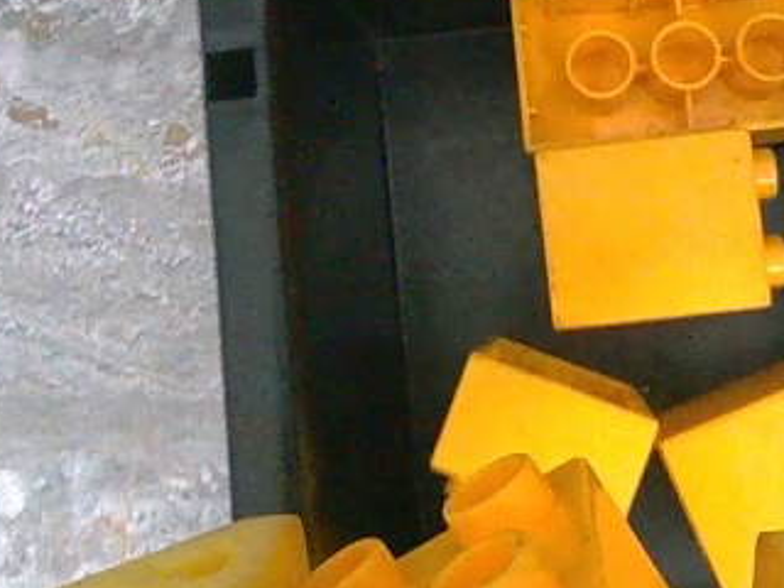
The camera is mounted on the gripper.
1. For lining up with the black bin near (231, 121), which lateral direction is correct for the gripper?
left
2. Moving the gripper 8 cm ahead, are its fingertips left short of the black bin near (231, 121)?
No.
